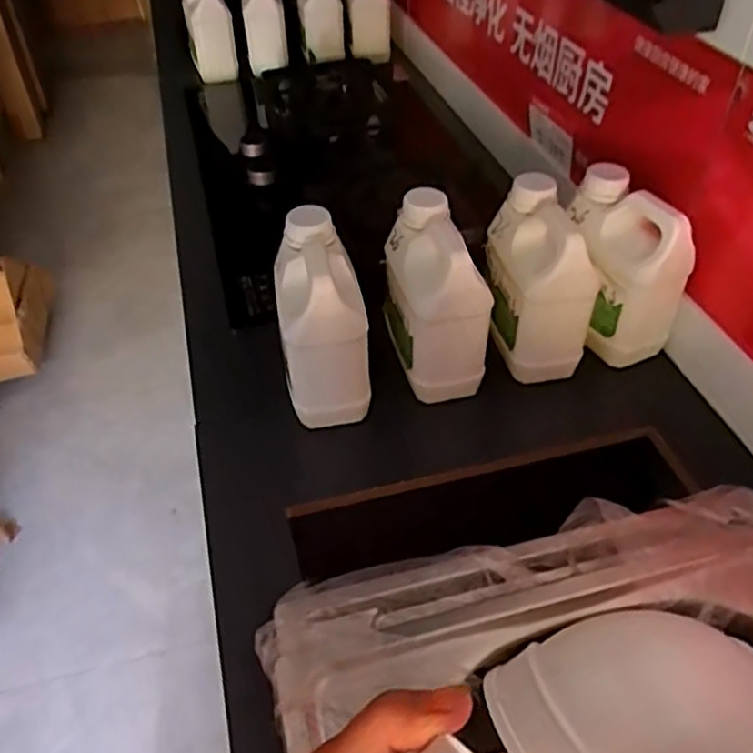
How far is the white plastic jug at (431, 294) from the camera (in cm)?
67.6
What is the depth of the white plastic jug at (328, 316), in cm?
66.5
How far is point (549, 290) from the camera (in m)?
0.645
